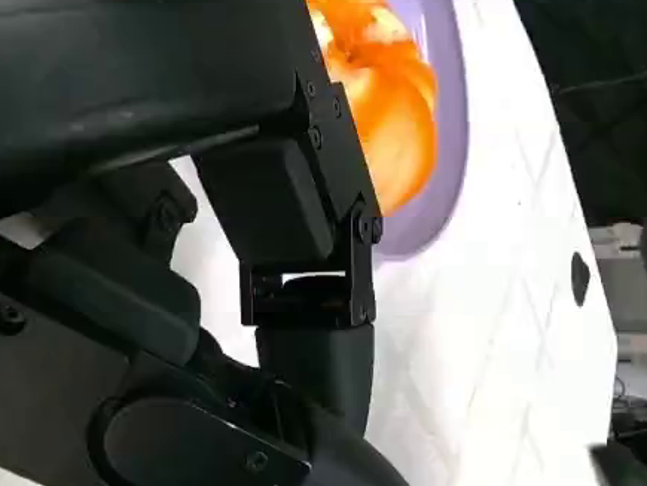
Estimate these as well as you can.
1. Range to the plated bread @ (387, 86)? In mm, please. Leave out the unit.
232
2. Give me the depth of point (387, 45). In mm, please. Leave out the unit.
236
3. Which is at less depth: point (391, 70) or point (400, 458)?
point (391, 70)
